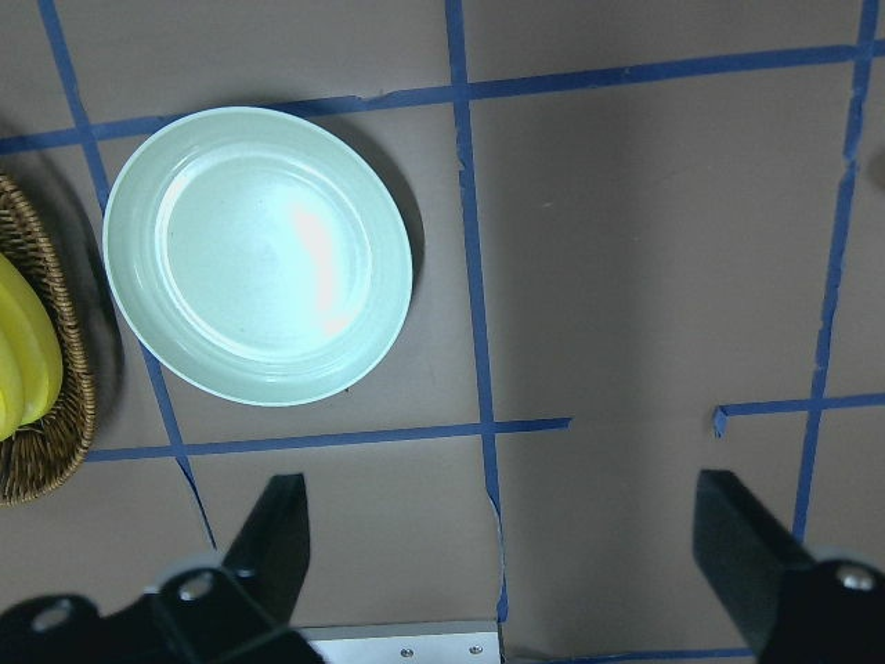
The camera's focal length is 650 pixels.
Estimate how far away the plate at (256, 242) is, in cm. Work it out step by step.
Physical size ≈ 19.5 cm
Opposite edges: (144, 143), (370, 369)
Size in pixels = √((370 − 144)² + (369 − 143)²) = 320 px
Depth = focal length × physical size ÷ size in pixels = 650 × 19.5 ÷ 320 = 39.6 cm
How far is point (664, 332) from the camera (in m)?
0.445
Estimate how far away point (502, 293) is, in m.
0.438
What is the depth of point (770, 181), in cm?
40.5
